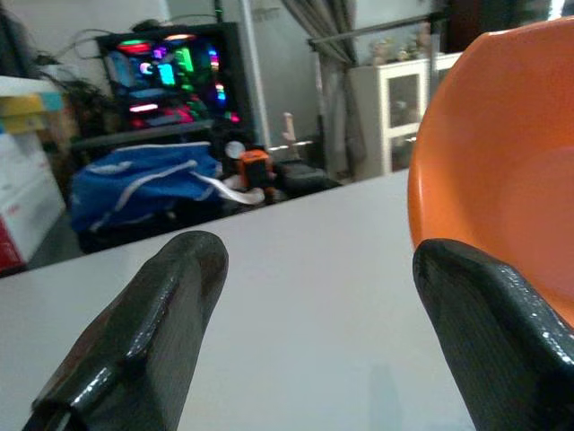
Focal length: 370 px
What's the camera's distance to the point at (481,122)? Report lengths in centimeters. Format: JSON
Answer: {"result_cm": 19.8}
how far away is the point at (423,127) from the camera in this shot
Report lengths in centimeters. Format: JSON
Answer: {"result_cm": 19.0}
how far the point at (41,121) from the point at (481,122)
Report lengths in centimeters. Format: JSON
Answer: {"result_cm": 84.0}
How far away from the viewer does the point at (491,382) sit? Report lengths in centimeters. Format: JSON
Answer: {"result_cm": 6.8}
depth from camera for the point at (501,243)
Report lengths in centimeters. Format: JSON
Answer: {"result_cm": 19.7}
